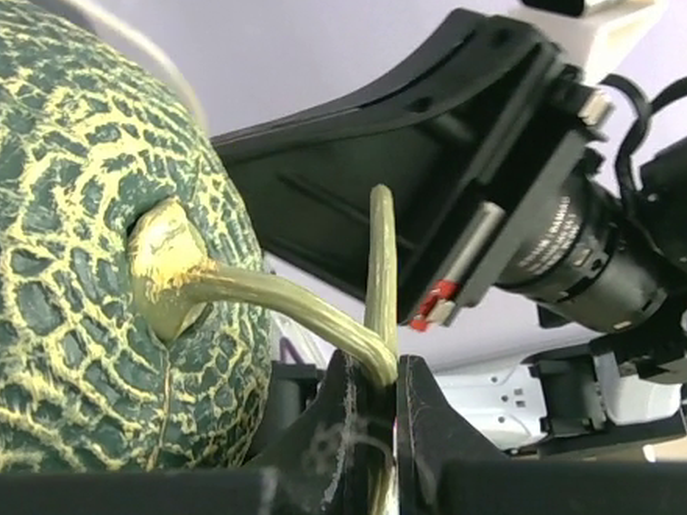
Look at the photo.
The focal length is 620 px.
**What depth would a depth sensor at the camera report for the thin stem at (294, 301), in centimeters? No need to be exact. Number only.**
10

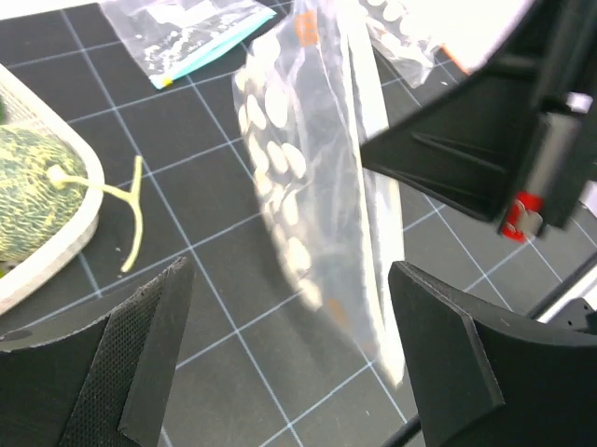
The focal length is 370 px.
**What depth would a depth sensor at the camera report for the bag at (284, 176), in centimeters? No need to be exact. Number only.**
27

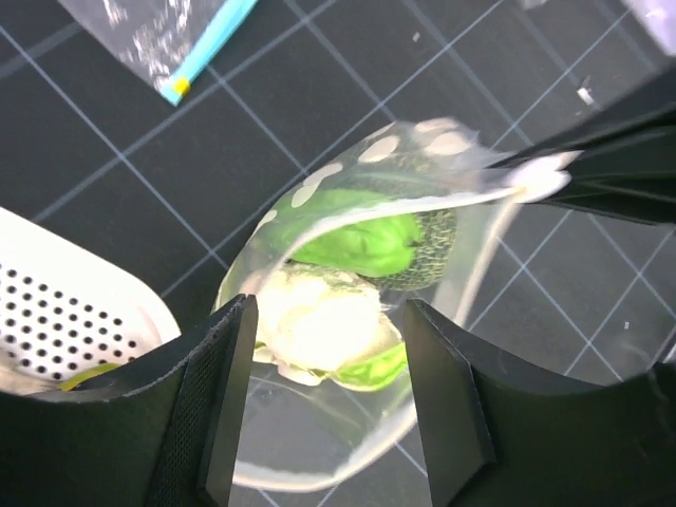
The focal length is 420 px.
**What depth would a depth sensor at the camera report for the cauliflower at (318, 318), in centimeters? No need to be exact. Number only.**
25

